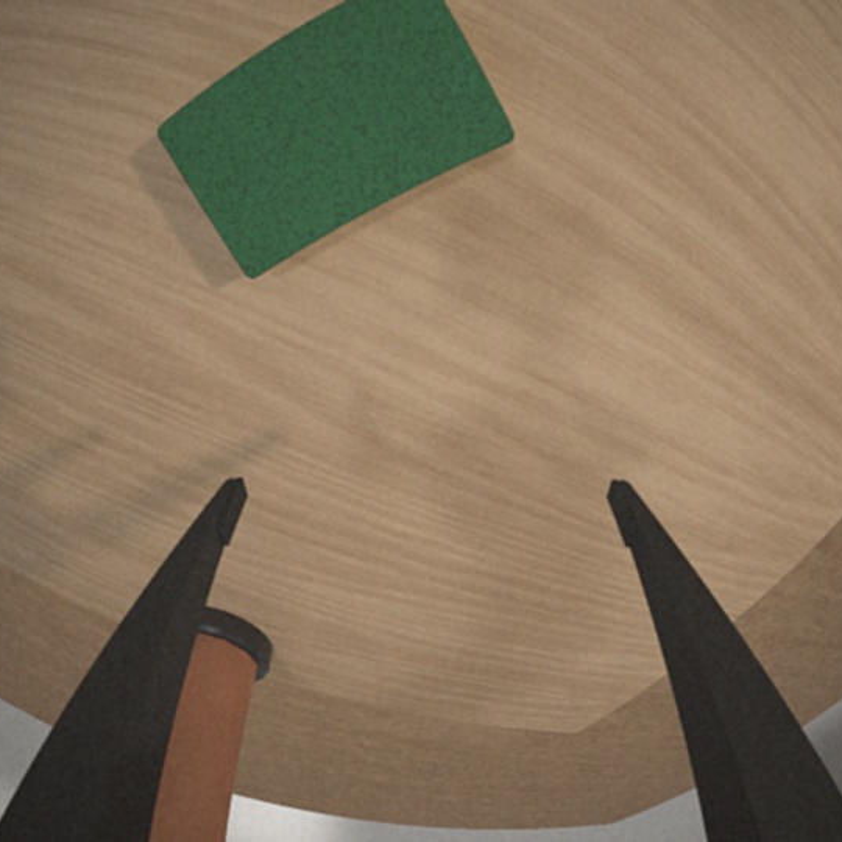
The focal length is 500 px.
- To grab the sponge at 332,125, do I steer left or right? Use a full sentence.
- To bring the tool in line with the sponge at 332,125, nudge it left.
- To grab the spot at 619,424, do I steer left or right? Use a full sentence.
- To bring the tool in line with the spot at 619,424, nudge it right.
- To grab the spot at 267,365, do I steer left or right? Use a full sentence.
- To bring the tool in line with the spot at 267,365, nudge it left.
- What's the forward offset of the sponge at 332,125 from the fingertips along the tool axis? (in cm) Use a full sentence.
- The forward distance from the fingertips along the gripper's axis to the sponge at 332,125 is 8.6 cm.
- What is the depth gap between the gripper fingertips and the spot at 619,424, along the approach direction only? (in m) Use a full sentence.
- The gripper's remaining advance to be level with the spot at 619,424 is 0.108 m.
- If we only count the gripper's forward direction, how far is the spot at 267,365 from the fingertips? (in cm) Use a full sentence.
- Projected onto the approach axis, the distance from the fingertips to the spot at 267,365 comes to 10.7 cm.
